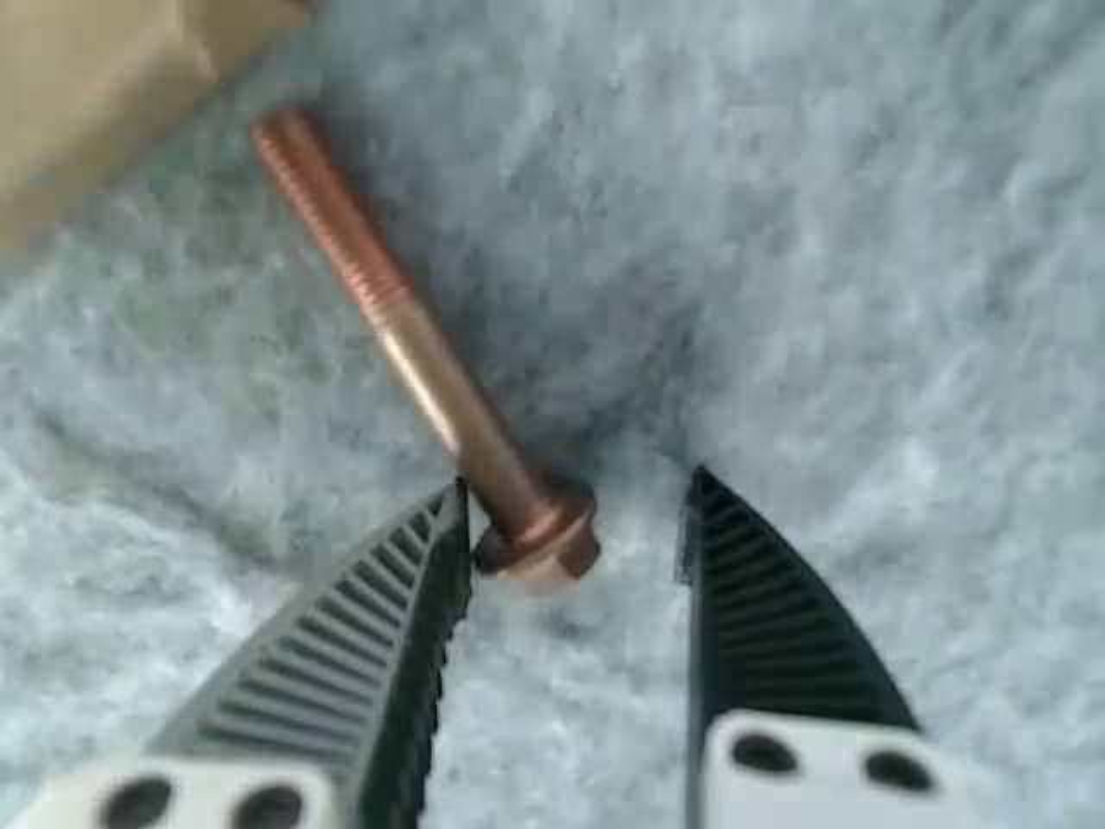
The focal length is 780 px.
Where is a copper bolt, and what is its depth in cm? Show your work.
Pixel: (416, 354)
Endpoints: (350, 185), (563, 582)
Size in pixels = sqrt((563 - 350)^2 + (582 - 185)^2) = 451 px
Actual size: about 6.3 cm
Distance from the camera = focal length * actual size / size in pixels = 780 * 6.3 / 451 = 10.9 cm
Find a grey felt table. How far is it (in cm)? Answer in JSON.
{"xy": [864, 259], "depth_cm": 10.8}
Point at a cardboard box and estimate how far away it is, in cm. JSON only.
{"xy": [87, 71], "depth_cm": 9.1}
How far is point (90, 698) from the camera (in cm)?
14.5
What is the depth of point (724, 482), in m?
0.12
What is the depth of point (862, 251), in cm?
10.8
